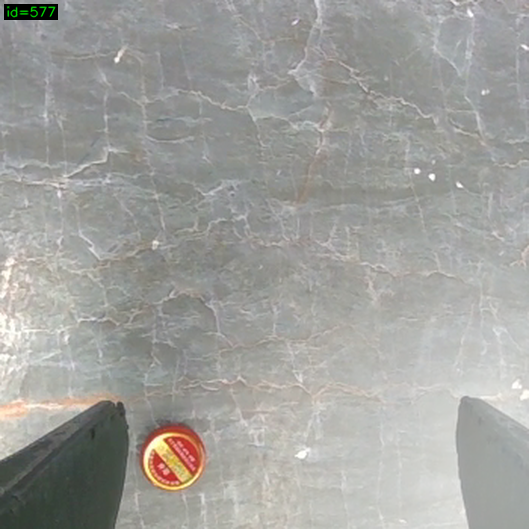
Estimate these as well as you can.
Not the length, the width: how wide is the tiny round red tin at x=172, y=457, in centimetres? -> 2.5
